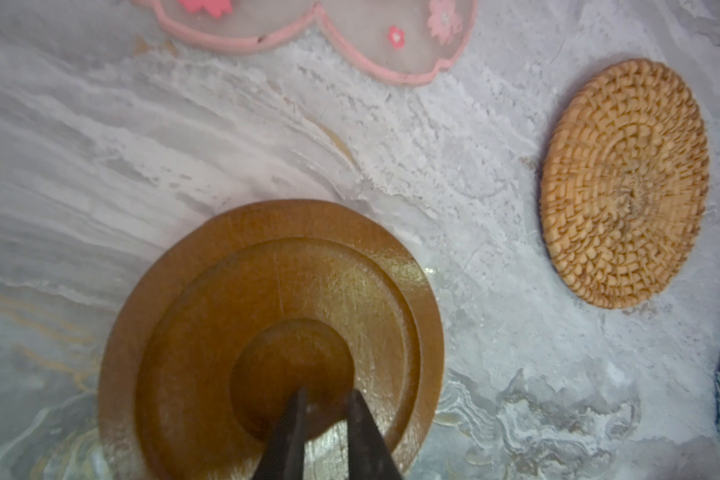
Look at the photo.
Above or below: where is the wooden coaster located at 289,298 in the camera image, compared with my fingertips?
Above.
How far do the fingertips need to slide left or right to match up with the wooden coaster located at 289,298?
Left: 1.2 centimeters.
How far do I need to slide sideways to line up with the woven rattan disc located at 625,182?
Right: 14.0 centimeters.
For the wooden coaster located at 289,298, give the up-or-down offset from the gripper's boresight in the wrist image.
Up: 3.3 centimeters.
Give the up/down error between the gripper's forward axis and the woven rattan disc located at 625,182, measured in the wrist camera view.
Up: 5.3 centimeters.
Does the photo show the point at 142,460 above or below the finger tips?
Below.
